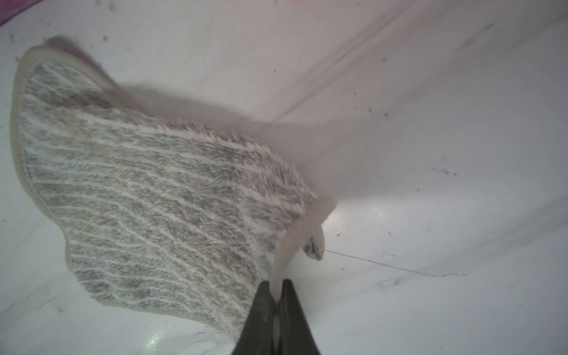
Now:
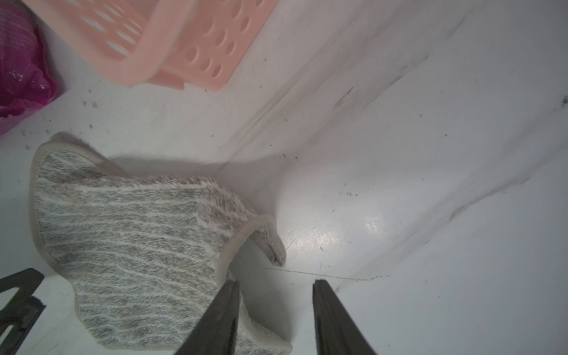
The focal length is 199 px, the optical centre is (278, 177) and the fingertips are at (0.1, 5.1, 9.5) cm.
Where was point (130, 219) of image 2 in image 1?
[144, 169]
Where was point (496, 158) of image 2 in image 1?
out of view
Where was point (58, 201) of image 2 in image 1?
[52, 128]
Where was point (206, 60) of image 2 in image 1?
out of view
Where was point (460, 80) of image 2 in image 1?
out of view
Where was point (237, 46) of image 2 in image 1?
out of view
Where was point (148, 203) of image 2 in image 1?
[172, 154]
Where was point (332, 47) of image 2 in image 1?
out of view
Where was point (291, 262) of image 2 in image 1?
[348, 245]
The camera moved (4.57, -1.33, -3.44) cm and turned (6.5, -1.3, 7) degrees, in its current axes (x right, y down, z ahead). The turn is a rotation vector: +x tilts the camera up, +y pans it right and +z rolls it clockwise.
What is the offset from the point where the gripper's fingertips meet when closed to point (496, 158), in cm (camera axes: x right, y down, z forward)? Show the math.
Same point in image 1: out of view, so can't triangulate
Estimated depth ≈ 12.6 cm
Right of the camera = (x - centre x) * depth / focal length = (496 - 278) * 12.6 / 199 = 13.8 cm
Down from the camera = (y - centre y) * depth / focal length = (158 - 177) * 12.6 / 199 = -1.2 cm
Offset = (right, down, depth) - fingertips = (13.8, -1.2, 12.6) - (0.1, 5.1, 9.5) = (13.7, -6.3, 3.1) cm
If I closed now, would that point be between the fingertips? no
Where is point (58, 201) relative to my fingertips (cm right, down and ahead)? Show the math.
Same point in image 1: (52, 128)
Lens distortion: small, but non-square pixels can throw off triangulation
Estimated depth ≈ 18.2 cm
Right of the camera ≈ -20.2 cm
Down from the camera ≈ 2.0 cm
Offset = (right, down, depth) - fingertips = (-20.2, 2.0, 18.2) - (0.1, 5.1, 9.5) = (-20.3, -3.1, 8.7) cm
If I closed now, would that point be between the fingertips? no
